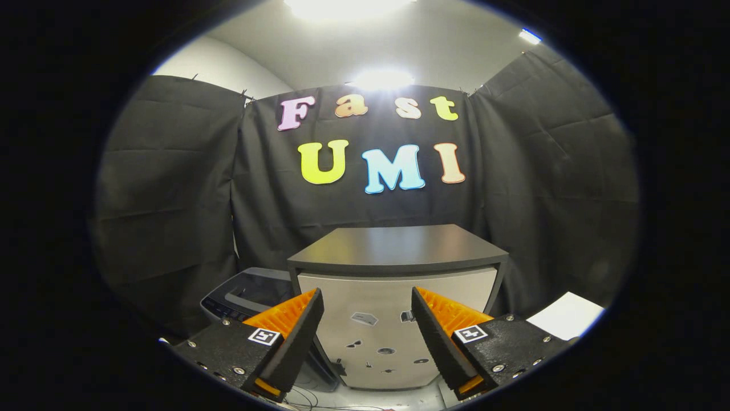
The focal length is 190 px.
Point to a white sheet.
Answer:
(564, 314)

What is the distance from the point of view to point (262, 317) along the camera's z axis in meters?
0.09

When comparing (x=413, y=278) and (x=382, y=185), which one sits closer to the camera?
(x=413, y=278)

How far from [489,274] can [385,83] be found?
1.51 meters

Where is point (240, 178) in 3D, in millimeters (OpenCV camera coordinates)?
(-829, -250, 971)

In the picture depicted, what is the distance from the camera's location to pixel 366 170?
1.10 metres

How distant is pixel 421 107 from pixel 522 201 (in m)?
0.95

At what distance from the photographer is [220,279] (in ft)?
2.62

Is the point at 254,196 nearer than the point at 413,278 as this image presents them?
No

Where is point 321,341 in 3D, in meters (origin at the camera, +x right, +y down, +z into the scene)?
(-0.113, 0.346, 0.329)

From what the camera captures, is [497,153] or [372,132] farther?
[372,132]

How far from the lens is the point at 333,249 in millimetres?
356

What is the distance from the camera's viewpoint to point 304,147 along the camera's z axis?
108.5 centimetres

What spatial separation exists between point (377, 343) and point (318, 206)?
0.91 meters

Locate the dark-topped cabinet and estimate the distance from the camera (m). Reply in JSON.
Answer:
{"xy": [399, 251], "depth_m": 0.334}

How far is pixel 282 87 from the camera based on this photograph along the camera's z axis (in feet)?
5.90

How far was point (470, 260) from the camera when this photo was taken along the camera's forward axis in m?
0.26

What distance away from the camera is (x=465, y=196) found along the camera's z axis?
3.361ft

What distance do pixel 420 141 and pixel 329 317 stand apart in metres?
1.12
